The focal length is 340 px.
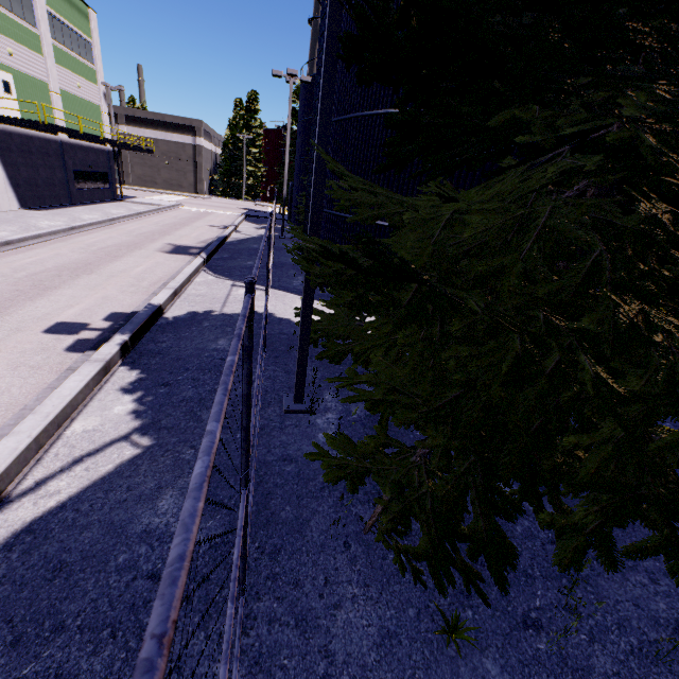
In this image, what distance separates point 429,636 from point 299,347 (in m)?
3.99

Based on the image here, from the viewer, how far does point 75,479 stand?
4.64m

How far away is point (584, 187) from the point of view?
418 cm

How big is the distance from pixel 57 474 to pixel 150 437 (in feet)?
3.93

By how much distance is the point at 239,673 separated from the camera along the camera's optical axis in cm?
280

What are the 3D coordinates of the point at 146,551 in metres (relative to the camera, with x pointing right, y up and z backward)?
(-2.04, -2.24, -3.59)

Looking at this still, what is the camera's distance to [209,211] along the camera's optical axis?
1468 inches

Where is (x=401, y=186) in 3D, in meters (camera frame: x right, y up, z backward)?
(1.87, 4.63, -10.25)

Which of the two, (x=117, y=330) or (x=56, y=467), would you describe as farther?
(x=117, y=330)

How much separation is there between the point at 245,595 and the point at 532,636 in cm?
282

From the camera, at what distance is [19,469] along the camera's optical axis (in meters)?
4.37

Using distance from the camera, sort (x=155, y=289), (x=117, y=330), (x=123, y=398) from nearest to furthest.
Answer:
(x=123, y=398) → (x=117, y=330) → (x=155, y=289)

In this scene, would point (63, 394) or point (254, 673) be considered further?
point (63, 394)

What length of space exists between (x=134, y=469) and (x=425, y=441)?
393 centimetres

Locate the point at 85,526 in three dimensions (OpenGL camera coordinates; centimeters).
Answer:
(-286, -211, -382)

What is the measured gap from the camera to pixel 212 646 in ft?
9.63

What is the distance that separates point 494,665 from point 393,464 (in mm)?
1977

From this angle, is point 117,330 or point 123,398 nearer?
point 123,398

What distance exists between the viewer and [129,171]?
53969mm

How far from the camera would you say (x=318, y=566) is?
368cm

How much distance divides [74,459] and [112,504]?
56.1 inches

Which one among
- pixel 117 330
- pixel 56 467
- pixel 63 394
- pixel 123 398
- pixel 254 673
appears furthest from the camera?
pixel 117 330

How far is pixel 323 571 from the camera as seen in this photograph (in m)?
3.63
